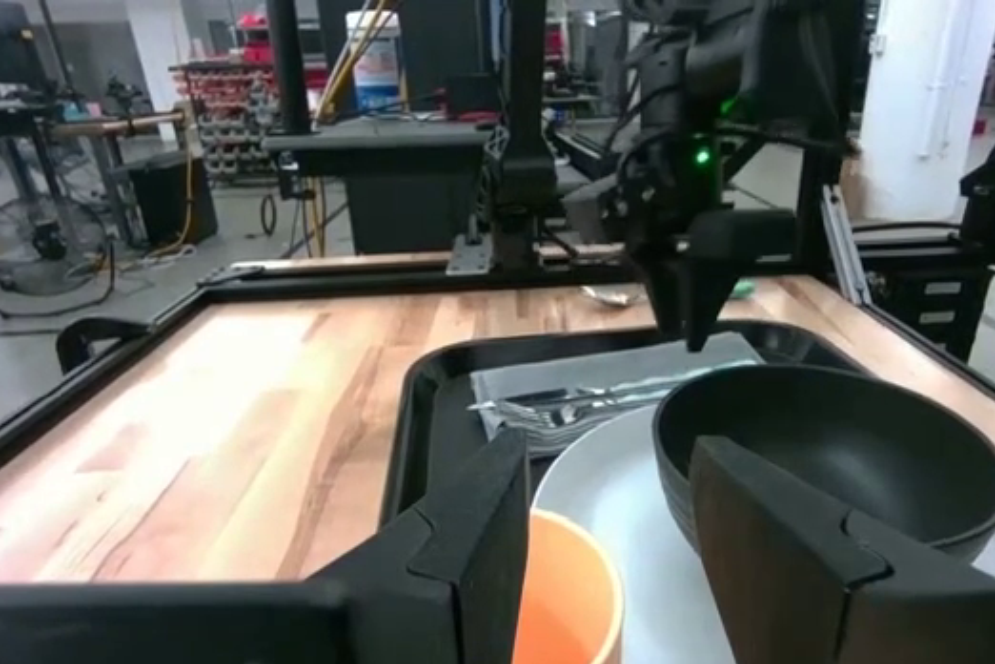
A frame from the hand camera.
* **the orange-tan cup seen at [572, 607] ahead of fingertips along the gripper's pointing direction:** 3.0 in
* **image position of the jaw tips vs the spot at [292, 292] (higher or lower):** lower
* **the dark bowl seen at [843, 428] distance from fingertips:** 10.9 in
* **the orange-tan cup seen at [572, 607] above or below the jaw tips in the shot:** below
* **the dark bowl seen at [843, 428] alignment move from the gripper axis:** right 5.9 in, then down 4.0 in
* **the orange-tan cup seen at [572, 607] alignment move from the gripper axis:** left 0.2 in, then down 4.1 in
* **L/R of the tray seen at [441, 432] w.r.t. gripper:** left
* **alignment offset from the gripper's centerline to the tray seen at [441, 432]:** left 3.8 in, then down 6.3 in
